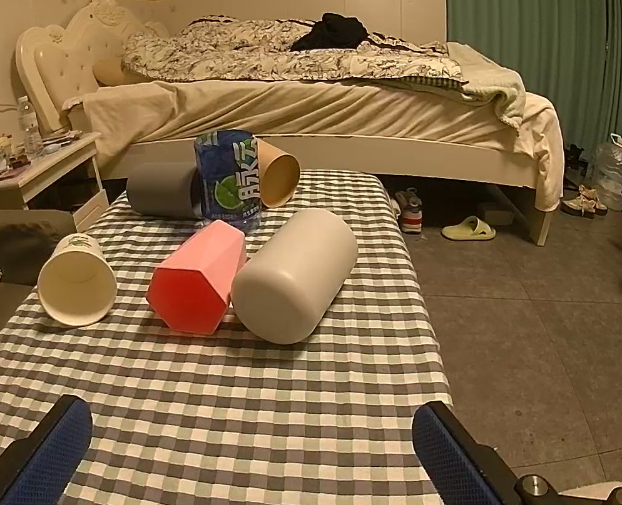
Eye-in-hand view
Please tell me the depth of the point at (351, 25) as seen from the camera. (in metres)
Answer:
1.734m
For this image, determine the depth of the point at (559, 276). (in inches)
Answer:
50.5in
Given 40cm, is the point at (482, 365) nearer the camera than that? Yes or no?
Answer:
no
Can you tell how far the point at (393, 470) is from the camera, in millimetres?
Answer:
198mm
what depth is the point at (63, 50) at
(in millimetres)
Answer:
1243mm
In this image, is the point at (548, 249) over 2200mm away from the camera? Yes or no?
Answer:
no
